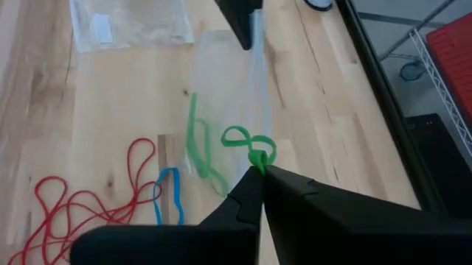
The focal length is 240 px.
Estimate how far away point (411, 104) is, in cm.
147.4
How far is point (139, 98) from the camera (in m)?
0.298
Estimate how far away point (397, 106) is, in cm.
38.7
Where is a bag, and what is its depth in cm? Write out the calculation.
Position in the image: (113, 23)
Edges: (73, 26), (185, 16)
Size in pixels = √((185 - 73)² + (26 - 16)²) = 112 px
True size ≈ 15.2 cm
Distance from the camera = focal length × true size / size in pixels = 240 × 15.2 / 112 = 32.6 cm
